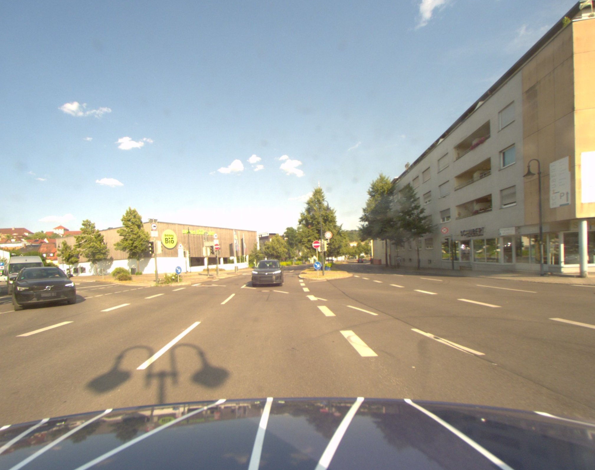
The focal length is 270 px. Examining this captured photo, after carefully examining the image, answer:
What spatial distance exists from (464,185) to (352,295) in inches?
871

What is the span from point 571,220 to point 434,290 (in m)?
10.4

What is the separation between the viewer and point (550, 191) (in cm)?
1694

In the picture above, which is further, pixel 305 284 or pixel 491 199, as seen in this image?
pixel 491 199

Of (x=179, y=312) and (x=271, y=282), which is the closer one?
(x=179, y=312)

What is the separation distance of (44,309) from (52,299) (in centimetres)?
138

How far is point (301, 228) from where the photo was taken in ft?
127

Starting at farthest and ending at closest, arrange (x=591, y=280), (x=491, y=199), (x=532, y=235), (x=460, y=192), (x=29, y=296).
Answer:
(x=460, y=192) → (x=491, y=199) → (x=532, y=235) → (x=591, y=280) → (x=29, y=296)

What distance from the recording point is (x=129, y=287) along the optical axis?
18.3 metres

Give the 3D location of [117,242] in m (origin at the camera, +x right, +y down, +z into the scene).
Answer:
(-31.25, 1.21, 43.09)

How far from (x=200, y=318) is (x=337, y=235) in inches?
1289

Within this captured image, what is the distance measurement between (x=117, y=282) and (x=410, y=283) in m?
22.3

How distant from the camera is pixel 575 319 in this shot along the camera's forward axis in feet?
23.0

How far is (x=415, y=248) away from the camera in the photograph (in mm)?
39257

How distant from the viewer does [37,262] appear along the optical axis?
1692 centimetres

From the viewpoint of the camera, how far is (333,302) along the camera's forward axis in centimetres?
994

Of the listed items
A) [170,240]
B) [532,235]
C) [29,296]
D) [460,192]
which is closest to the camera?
[29,296]

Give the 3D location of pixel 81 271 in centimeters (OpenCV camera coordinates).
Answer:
(-4288, 701, 4820)

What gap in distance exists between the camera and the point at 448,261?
29.6 metres

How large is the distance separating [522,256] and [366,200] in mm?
25636

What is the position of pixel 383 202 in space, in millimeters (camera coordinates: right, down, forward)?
(13683, -5030, 46705)

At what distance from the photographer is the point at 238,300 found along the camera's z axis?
11.4 metres

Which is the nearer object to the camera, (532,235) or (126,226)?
(532,235)
